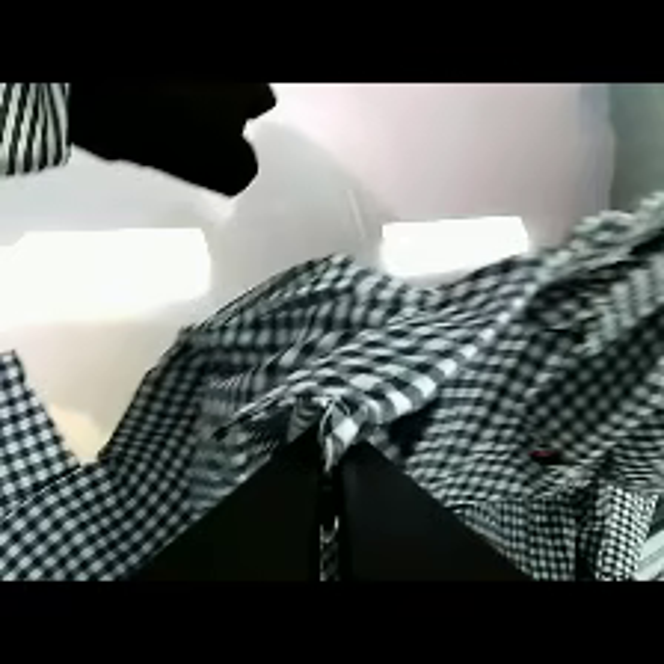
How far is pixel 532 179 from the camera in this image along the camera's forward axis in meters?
0.797

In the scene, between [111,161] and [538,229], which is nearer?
[111,161]

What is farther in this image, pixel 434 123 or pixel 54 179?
pixel 434 123

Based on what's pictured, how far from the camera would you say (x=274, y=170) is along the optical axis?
59.8cm

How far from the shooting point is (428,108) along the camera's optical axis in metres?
0.729

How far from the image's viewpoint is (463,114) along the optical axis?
0.760m

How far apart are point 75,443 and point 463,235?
0.432 meters

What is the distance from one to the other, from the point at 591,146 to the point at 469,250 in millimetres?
299

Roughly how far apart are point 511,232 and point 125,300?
432mm

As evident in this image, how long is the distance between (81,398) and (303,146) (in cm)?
30.0

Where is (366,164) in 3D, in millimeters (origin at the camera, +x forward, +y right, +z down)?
(660, 52, -166)

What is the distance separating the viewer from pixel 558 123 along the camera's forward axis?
2.807 feet

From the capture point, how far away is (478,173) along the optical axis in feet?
2.452

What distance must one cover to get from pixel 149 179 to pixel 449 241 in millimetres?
303

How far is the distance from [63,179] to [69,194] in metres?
0.012

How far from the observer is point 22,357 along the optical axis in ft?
1.462

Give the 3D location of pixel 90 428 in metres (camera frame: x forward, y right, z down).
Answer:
(0.457, -0.141, 0.055)

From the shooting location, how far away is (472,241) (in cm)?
71.2

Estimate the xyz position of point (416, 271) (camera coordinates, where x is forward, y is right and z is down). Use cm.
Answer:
(65.8, 9.8, -6.6)

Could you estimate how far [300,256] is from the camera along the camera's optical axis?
23.21 inches

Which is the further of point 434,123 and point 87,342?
point 434,123
